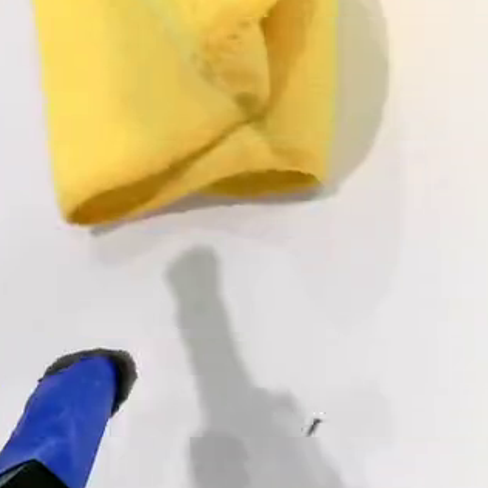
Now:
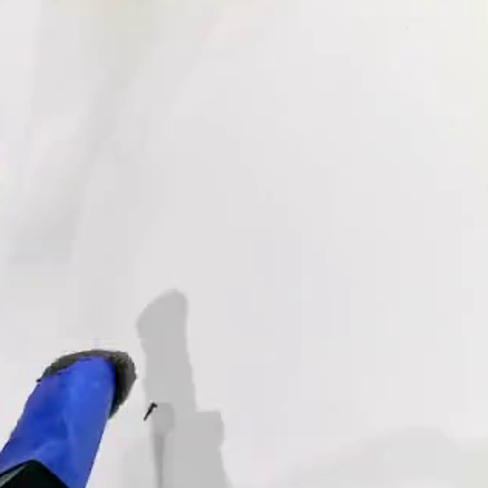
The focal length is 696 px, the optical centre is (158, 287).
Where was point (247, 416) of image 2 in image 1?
[425, 427]
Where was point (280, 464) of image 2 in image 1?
[472, 465]
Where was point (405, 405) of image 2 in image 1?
out of view
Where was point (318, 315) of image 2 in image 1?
[484, 329]
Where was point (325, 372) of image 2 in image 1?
out of view
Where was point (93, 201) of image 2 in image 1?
[179, 240]
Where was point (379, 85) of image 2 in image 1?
out of view
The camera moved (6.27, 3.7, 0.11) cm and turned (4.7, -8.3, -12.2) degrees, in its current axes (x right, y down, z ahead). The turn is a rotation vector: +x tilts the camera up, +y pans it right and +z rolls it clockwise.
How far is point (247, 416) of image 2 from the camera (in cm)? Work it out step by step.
Match in image 1: (425, 427)
Lens distortion: small
With the camera's turn undone = (425, 427) rotated by (-4.7, 8.3, 12.2) degrees = (509, 569)
Disparity in x = 509 - 247 = 262 px
Pixels from centre = 509 - 158 = 351 px
Depth = (focal length * move right - pixels from centre * move ahead) / disparity = (696 * 6.27 - 351 * 0.11) / 262 = (4363.92 - 38.61) / 262 = 4325.31 / 262 = 16.5 cm
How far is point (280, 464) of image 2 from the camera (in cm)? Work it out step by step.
Match in image 1: (472, 465)
Lens distortion: small
With the camera's turn undone = (472, 465) rotated by (-4.7, 8.3, 12.2) degrees = (556, 625)
Disparity in x = 556 - 280 = 276 px
Pixels from centre = 556 - 158 = 398 px
Depth = (focal length * move right - pixels from centre * move ahead) / disparity = (696 * 6.27 - 398 * 0.11) / 276 = (4363.92 - 43.78) / 276 = 4320.14 / 276 = 15.7 cm
